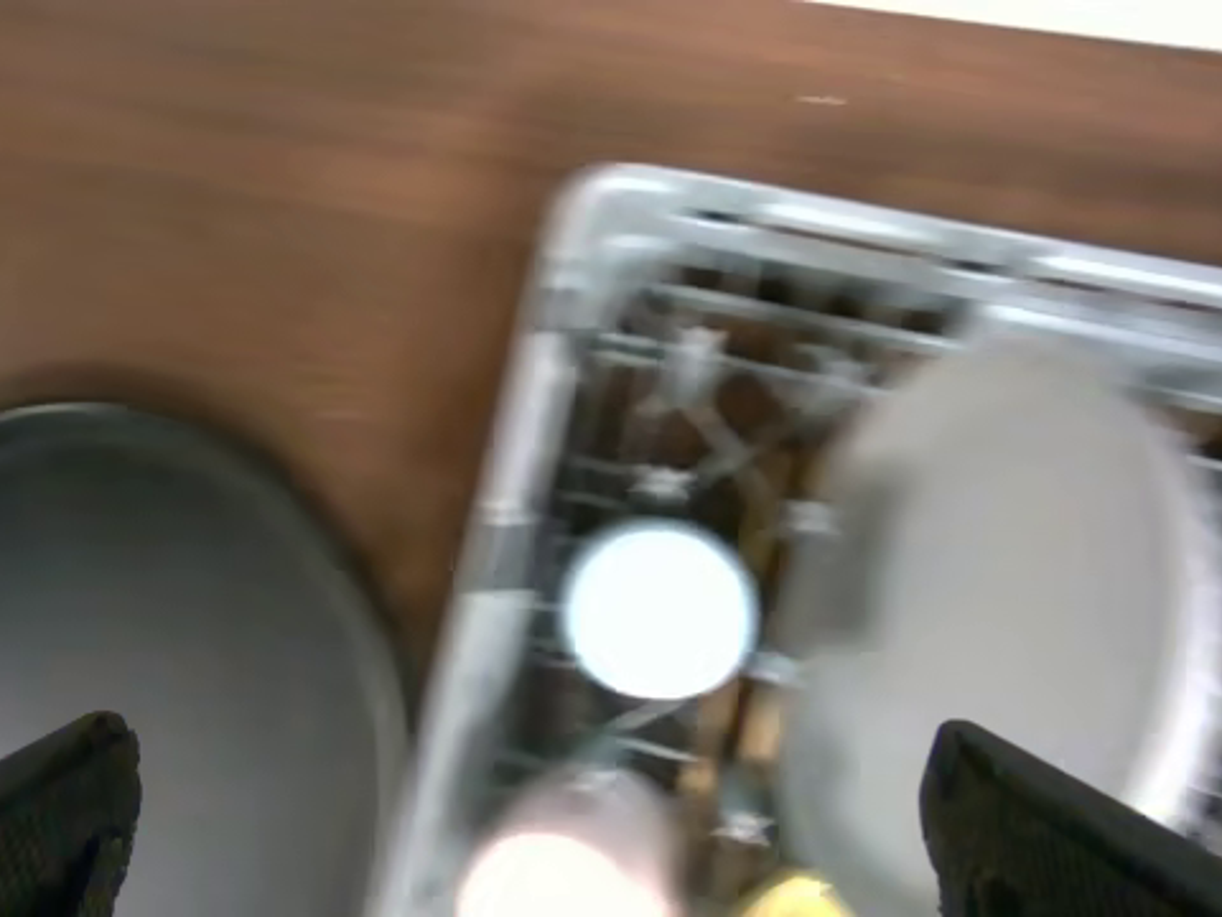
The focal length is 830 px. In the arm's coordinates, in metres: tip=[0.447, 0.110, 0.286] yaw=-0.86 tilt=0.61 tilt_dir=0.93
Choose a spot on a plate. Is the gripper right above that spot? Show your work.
Plate: pixel (1019, 587)
Going straight down, the gripper lands at: (611, 652)
Error right in the picture ≈ 0.121 m
Error up in the picture ≈ 0.021 m
Picture right, in the arm's axes = (cos(yaw), sin(yaw)) = (cos(-0.86), sin(-0.86)) = (0.652, -0.758)
Picture up, in the arm's axes = (-sin(yaw), cos(yaw)) = (0.758, 0.652)
Move = error right × picture right + error up × picture up = 0.121 × (0.652, -0.758) + 0.021 × (0.758, 0.652) = (0.095, -0.078) m
New position = tip + move = (0.447, 0.110) + (0.095, -0.078) = (0.542, 0.032) m
Distance to move = √(0.095² + (-0.078)²) = 0.123 m
Lined up (within 0.02 m)? 0.123 ≥ 0.02, so no
